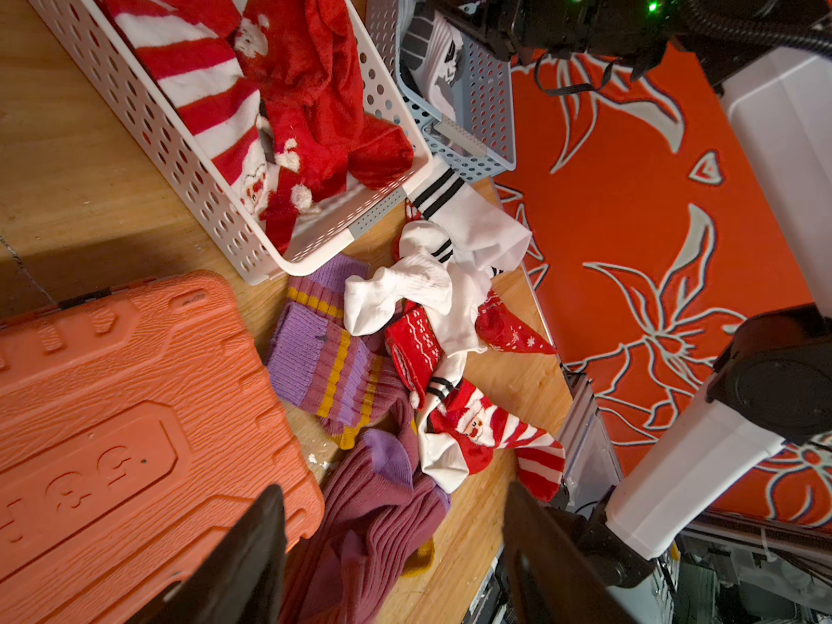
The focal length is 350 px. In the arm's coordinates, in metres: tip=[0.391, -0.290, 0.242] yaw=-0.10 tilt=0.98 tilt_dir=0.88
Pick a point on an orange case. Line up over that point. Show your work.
Orange case: pixel (90, 436)
Where the gripper would land: (223, 451)
Gap right in the image ≈ -0.064 m
Gap up in the image ≈ 0.011 m
Image right, in the arm's axes = (cos(yaw), sin(yaw)) = (cos(-0.10), sin(-0.10)) = (0.995, -0.100)
Image up, in the arm's axes = (-sin(yaw), cos(yaw)) = (0.100, 0.995)
Move = gap right × image right + gap up × image up = -0.064 × (0.995, -0.100) + 0.011 × (0.100, 0.995) = (-0.063, 0.017) m
Goal = tip + move = (0.391, -0.290) + (-0.063, 0.017) = (0.328, -0.273) m
Length of the move = √((-0.063)² + 0.017²) = 0.065 m
Lined up to begin with (within 0.02 m)? 0.065 ≥ 0.02, so no
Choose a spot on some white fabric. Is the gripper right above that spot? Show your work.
White fabric: pixel (194, 85)
Where the gripper would land: (223, 451)
Gap right in the image ≈ -0.052 m
Gap up in the image ≈ 0.204 m
Image right, in the arm's axes = (cos(yaw), sin(yaw)) = (cos(-0.10), sin(-0.10)) = (0.995, -0.100)
Image up, in the arm's axes = (-sin(yaw), cos(yaw)) = (0.100, 0.995)
Move = gap right × image right + gap up × image up = -0.052 × (0.995, -0.100) + 0.204 × (0.100, 0.995) = (-0.031, 0.208) m
Goal = tip + move = (0.391, -0.290) + (-0.031, 0.208) = (0.360, -0.082) m
Length of the move = √((-0.031)² + 0.208²) = 0.210 m
Lined up (within 0.02 m)? 0.210 ≥ 0.02, so no
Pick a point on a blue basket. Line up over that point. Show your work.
Blue basket: pixel (471, 139)
Where the gripper would land: (223, 451)
Gap right in the image ≈ 0.225 m
Gap up in the image ≈ 0.310 m
Image right, in the arm's axes = (cos(yaw), sin(yaw)) = (cos(-0.10), sin(-0.10)) = (0.995, -0.100)
Image up, in the arm's axes = (-sin(yaw), cos(yaw)) = (0.100, 0.995)
Move = gap right × image right + gap up × image up = 0.225 × (0.995, -0.100) + 0.310 × (0.100, 0.995) = (0.255, 0.286) m
Goal = tip + move = (0.391, -0.290) + (0.255, 0.286) = (0.646, -0.004) m
Length of the move = √(0.255² + 0.286²) = 0.383 m
Lined up to begin with (within 0.02 m)? 0.383 ≥ 0.02, so no
